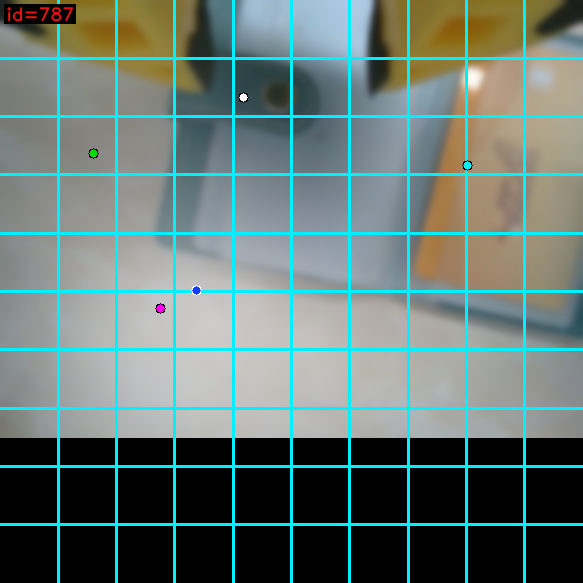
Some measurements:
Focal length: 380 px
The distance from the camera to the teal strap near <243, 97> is 12 centimetres.
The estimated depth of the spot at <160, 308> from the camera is 13 centimetres.
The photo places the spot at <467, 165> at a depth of 13 centimetres.
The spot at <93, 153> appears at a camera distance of 13 centimetres.
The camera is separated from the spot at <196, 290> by 13 centimetres.
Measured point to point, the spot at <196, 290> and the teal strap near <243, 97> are 7 centimetres apart.
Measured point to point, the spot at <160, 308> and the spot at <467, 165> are 12 centimetres apart.
